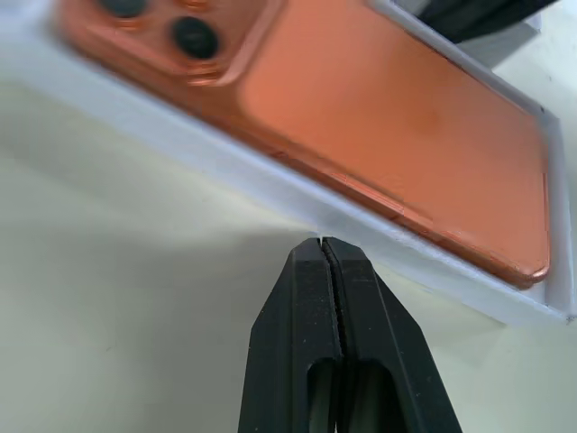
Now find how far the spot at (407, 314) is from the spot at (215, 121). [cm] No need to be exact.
6 centimeters
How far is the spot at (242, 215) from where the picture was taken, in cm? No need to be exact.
10 centimeters
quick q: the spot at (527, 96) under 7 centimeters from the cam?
no
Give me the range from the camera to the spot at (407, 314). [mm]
66 millimeters
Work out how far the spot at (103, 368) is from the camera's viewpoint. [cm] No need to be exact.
8 centimeters
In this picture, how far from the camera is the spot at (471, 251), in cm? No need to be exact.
10 centimeters
